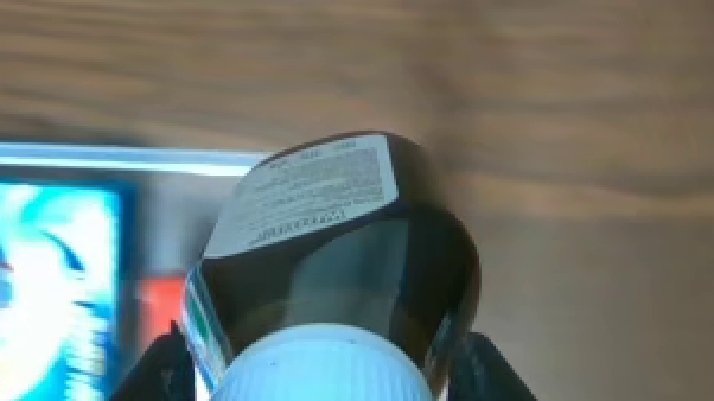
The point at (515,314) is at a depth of 334 mm.
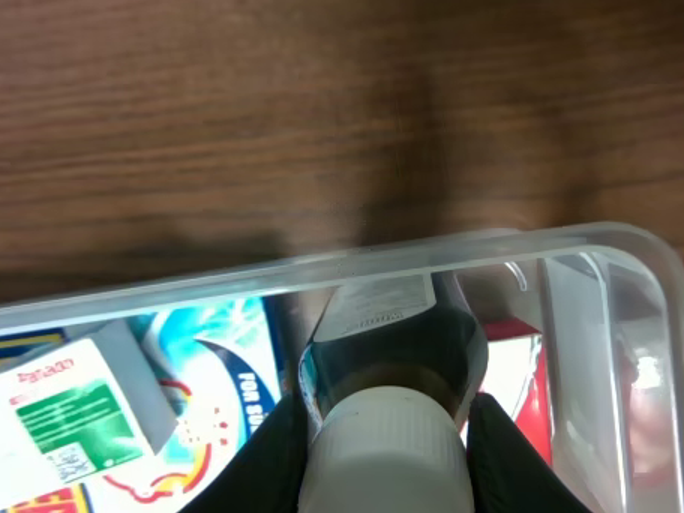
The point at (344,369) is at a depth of 103 mm.
